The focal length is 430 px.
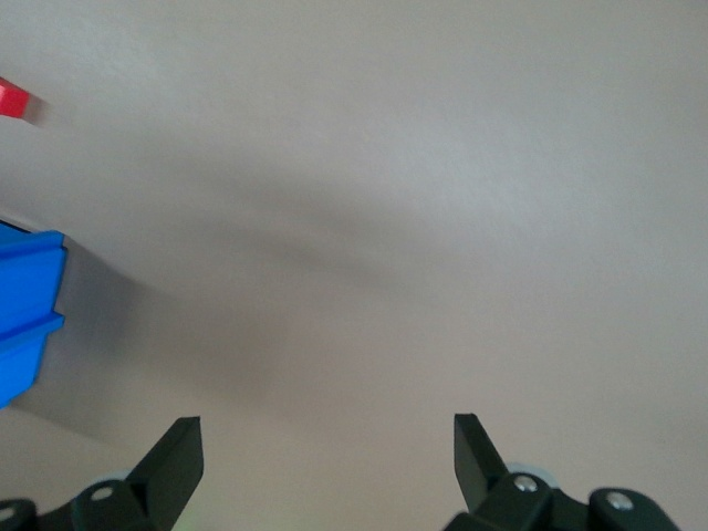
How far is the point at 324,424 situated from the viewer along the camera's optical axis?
0.595m

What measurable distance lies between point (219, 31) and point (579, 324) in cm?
56.2

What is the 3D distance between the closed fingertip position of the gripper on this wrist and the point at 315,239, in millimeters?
393

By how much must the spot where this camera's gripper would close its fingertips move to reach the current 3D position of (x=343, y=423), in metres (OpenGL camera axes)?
(-0.008, -0.156, -0.427)

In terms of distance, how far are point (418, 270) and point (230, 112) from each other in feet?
0.993

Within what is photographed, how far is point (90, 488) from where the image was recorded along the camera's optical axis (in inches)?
4.12

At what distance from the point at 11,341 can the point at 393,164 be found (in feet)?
1.719

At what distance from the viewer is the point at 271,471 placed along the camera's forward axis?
0.620 m

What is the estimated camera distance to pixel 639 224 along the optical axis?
0.495m

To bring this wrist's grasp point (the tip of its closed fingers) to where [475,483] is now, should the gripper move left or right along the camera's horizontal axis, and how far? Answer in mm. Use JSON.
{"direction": "right", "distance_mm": 45}

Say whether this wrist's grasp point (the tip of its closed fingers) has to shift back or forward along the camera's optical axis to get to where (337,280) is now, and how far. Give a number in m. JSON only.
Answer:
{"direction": "forward", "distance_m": 0.387}

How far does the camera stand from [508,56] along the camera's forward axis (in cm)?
47.4

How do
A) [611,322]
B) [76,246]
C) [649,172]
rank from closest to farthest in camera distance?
[649,172] < [611,322] < [76,246]

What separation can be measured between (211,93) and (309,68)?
0.409 feet

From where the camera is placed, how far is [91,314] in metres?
0.602

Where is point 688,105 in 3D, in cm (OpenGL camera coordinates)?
(36.2, 17.7, -46.3)

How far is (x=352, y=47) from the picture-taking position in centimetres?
49.1

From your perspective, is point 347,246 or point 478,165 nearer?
point 478,165

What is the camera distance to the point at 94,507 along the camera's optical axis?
0.323 ft

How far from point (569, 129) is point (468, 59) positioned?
0.458 feet

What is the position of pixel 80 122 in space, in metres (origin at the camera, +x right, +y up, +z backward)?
(-0.357, 0.187, -0.547)

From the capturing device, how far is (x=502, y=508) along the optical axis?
0.095 m

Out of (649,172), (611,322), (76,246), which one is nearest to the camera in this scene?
(649,172)

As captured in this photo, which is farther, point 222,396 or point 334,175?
point 222,396

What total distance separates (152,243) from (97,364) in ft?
0.678

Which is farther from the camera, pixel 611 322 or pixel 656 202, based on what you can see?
pixel 611 322

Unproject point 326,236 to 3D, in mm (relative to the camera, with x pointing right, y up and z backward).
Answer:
(-38, 39, -540)
